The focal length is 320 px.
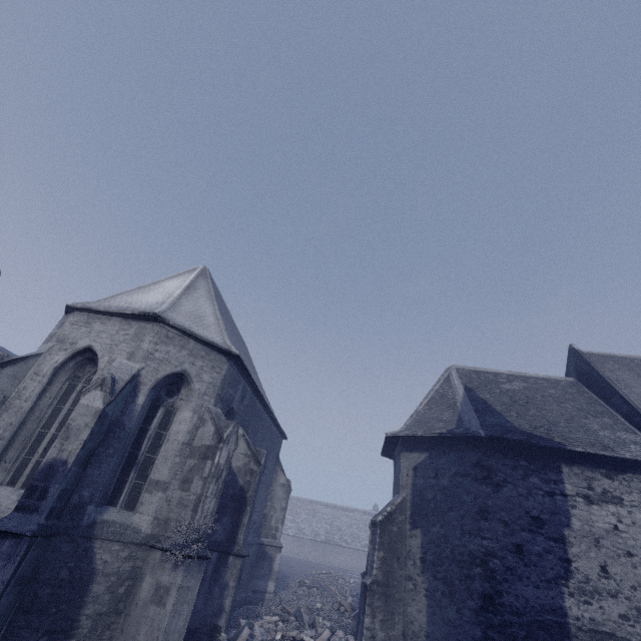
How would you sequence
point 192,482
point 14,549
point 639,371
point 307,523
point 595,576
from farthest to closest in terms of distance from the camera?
1. point 307,523
2. point 639,371
3. point 595,576
4. point 192,482
5. point 14,549

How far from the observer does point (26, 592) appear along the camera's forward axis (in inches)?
242

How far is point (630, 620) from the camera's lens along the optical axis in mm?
8703

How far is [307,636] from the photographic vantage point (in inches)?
376

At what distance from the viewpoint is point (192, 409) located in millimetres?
9375

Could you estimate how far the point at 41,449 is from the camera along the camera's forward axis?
7.90 metres

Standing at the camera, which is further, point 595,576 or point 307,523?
point 307,523

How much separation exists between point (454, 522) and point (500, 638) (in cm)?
282

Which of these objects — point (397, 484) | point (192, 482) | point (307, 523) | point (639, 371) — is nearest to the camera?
point (192, 482)

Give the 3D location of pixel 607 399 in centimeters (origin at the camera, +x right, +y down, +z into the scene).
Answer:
(1236, 339, 1380)

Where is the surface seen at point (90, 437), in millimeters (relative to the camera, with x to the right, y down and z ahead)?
(-4975, 2526, 6938)

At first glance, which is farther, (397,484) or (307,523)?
(307,523)

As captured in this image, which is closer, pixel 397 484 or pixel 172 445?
pixel 172 445

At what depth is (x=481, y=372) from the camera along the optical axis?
1639 cm

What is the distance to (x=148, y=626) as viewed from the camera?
662cm

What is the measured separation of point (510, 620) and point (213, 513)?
8.67m

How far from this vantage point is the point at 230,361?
1089cm

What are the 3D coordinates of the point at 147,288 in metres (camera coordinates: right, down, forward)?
(-6.26, -1.14, 11.62)

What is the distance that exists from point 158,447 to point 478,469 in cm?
1033

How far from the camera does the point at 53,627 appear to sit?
6.27m

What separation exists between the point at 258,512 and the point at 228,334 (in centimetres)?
939

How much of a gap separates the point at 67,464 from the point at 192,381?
141 inches

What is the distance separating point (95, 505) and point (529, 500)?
12.4 m
